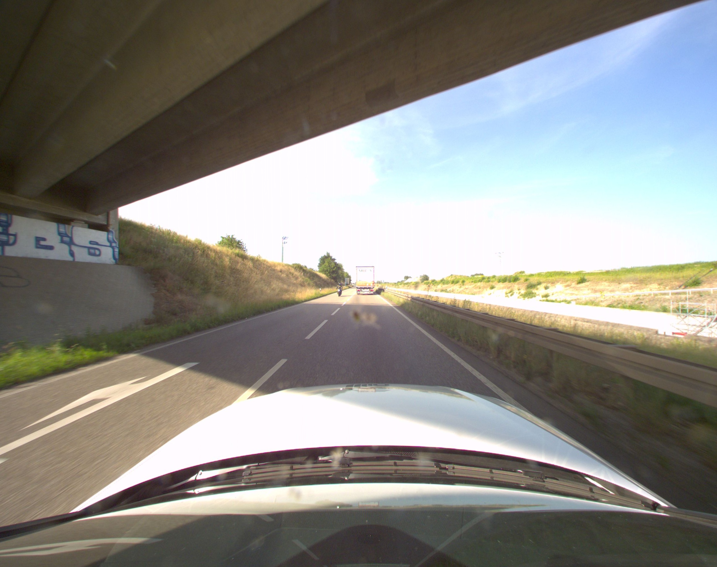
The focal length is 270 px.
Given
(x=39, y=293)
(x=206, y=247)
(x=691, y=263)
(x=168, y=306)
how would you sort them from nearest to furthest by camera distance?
(x=39, y=293), (x=168, y=306), (x=206, y=247), (x=691, y=263)

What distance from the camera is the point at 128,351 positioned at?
6.45 meters

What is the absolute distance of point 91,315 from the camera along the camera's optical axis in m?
9.30

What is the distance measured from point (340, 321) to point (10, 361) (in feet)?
27.1

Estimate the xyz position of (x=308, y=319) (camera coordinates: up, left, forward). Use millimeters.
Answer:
(-1662, 2502, 12073)

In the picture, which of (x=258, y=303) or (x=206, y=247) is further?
(x=206, y=247)

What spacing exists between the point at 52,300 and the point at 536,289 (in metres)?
86.0

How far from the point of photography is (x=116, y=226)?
597 inches

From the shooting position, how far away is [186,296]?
14.7 m

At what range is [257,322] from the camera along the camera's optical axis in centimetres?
1135

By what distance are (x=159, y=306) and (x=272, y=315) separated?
4935 millimetres

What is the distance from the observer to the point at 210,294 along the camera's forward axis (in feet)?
52.1

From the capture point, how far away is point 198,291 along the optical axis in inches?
636

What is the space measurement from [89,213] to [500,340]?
1924 centimetres

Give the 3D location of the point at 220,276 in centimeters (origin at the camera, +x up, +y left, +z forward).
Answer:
(40, 1133, 2124)

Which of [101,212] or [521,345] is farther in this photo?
[101,212]

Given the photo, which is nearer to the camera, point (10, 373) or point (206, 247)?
point (10, 373)

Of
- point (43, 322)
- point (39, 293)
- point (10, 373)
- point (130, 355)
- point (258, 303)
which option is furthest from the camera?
point (258, 303)

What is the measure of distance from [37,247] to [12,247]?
0.80 m

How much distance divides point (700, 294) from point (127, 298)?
5887 cm

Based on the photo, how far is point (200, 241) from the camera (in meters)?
25.4

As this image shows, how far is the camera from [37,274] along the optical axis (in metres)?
9.25

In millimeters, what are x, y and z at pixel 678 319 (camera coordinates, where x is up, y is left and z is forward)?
(-3652, -31559, 26830)
